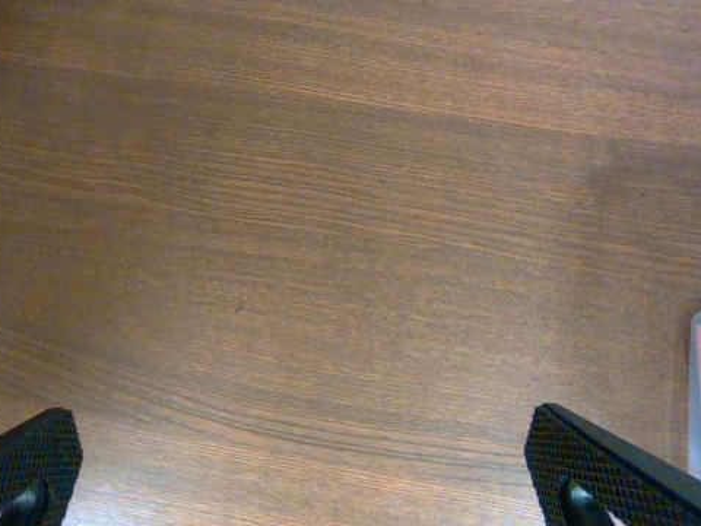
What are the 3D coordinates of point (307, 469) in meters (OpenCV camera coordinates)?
(-0.033, 0.158, 0.359)

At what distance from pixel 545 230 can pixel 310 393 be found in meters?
0.22

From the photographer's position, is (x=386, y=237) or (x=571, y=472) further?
(x=386, y=237)

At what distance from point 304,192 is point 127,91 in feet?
0.56

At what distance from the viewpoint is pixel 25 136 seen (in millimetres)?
374

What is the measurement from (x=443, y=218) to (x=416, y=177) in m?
0.04

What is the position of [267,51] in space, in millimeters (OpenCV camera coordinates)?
(-68, -173, 383)

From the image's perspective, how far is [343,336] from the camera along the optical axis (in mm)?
367

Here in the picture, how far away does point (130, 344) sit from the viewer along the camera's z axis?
0.36 m

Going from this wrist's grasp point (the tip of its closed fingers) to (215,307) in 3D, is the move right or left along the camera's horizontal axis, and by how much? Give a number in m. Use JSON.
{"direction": "left", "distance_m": 0.097}

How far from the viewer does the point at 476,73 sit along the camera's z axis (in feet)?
1.26

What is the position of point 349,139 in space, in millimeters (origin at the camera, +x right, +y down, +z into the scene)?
(-1, -98, 379)

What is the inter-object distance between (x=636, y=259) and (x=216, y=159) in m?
0.33

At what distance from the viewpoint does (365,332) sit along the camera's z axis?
14.46 inches

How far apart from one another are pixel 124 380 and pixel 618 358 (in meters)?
0.38

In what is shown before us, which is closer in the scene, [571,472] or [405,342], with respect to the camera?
[571,472]

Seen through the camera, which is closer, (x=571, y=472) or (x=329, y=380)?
(x=571, y=472)

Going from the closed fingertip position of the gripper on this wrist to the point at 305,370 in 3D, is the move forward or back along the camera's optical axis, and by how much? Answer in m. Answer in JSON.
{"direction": "forward", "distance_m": 0.270}

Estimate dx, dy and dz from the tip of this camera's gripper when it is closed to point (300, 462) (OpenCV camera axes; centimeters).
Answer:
(-2.9, 11.8, 26.4)

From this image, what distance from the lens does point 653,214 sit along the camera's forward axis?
37.8 centimetres

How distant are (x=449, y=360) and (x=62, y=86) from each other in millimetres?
388

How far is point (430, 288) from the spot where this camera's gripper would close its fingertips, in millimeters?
285

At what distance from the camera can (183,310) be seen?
1.200 ft

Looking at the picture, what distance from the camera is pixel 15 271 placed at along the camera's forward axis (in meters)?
0.36

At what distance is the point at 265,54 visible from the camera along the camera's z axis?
38.3cm
